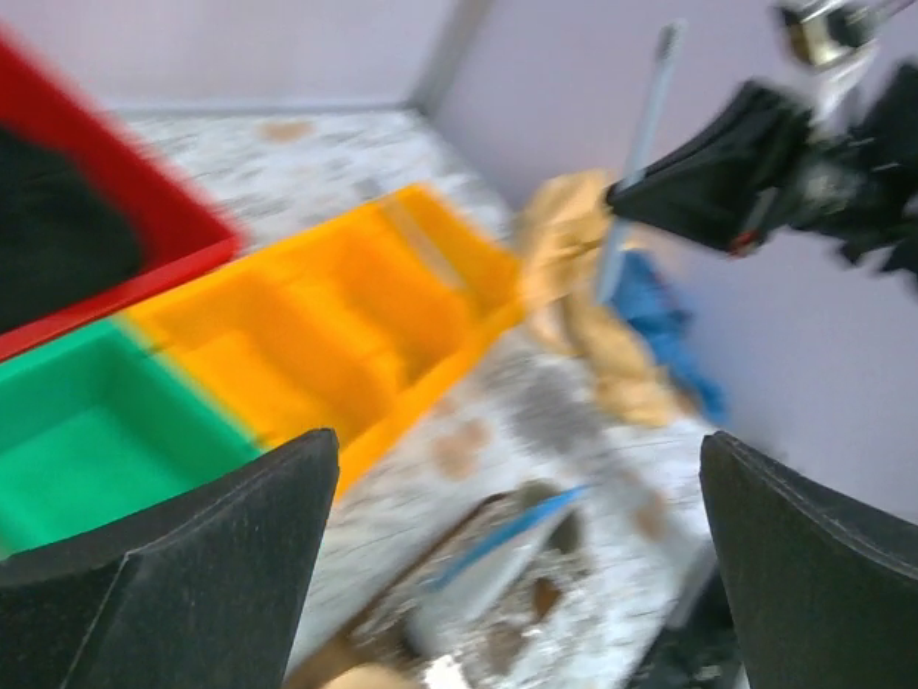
Question: Along the approach axis only, how far from the fingertips to the yellow bin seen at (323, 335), in cm? Answer in a sentence.
Answer: The along-axis distance from the fingertips to the yellow bin works out to 24.5 cm.

Question: Do I correct left or right to get aligned with the yellow bin? Answer in a sentence.
Answer: In this image, the yellow bin sits on the gripper's left.

